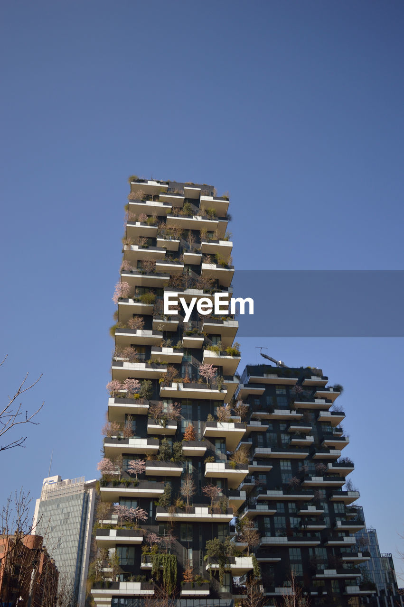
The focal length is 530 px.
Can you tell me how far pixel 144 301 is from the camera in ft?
190

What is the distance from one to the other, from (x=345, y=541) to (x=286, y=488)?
10404mm

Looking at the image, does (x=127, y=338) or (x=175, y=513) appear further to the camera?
(x=127, y=338)

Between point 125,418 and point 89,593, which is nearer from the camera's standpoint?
point 89,593

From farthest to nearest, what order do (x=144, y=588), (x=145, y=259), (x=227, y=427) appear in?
(x=145, y=259)
(x=227, y=427)
(x=144, y=588)

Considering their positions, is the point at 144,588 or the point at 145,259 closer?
the point at 144,588

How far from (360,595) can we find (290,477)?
1756cm

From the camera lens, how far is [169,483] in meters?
49.2

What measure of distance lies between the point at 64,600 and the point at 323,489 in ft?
133

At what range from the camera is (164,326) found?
57.0 m

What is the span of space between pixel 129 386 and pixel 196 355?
8242 mm

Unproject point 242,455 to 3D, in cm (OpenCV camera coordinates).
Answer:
(401, 1516, 5259)

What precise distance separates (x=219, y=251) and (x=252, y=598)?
36402 millimetres

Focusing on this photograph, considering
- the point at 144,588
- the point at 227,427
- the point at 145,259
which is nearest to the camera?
the point at 144,588

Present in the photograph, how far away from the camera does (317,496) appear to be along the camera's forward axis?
76.9m

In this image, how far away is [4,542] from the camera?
72.7 feet

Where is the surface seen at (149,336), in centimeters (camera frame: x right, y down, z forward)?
(-556, 348, 5588)

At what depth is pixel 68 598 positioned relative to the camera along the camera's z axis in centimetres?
6388

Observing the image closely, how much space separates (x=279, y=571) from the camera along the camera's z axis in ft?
229

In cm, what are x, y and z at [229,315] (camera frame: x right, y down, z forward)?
(310, 131, 5962)

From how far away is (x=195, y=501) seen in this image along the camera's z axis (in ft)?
162

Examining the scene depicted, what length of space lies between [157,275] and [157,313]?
14.5 feet

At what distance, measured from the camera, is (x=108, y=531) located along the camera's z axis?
1821 inches
